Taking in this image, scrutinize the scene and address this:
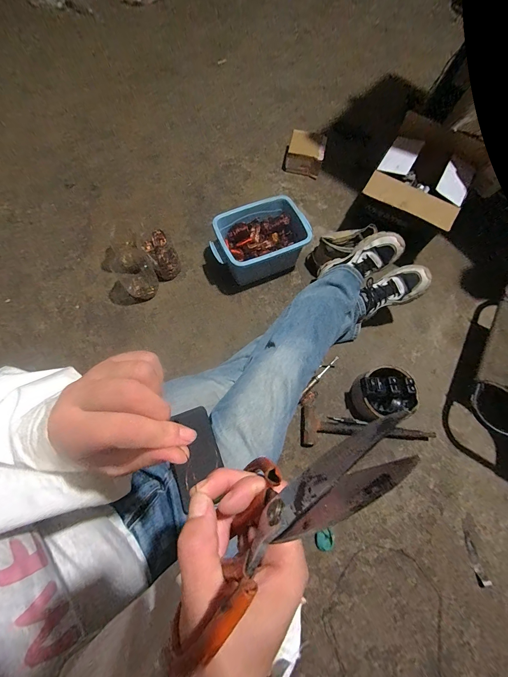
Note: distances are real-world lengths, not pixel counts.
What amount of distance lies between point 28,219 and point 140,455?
128.0cm

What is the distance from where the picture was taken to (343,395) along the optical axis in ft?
2.685

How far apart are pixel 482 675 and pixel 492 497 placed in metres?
0.346

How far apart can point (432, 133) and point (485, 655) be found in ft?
4.089

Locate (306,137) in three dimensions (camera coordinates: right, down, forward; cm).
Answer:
(18.4, -70.5, 100.0)

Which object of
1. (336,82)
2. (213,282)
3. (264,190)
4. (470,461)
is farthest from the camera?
(336,82)

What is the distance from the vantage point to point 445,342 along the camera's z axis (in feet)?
2.774

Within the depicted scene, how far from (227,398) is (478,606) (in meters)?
0.734

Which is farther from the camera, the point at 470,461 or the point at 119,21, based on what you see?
the point at 119,21

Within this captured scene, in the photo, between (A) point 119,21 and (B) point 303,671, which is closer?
(B) point 303,671

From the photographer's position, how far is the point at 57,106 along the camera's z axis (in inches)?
48.52

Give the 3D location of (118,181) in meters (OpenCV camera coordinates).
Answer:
(-0.528, -0.611, 1.111)

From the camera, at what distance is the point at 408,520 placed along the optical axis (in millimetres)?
708

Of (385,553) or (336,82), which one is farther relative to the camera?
(336,82)

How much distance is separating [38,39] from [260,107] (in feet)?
3.920

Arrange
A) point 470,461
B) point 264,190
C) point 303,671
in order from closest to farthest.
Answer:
point 303,671 < point 470,461 < point 264,190

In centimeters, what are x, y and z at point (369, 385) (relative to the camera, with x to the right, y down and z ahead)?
(28.3, 11.6, 70.3)

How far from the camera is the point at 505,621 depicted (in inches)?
24.28

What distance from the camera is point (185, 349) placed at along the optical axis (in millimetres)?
883

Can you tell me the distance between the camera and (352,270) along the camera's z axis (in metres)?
0.743

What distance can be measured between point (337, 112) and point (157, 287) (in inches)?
40.15

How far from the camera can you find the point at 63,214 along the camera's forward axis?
1.074m

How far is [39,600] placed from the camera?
20.7cm
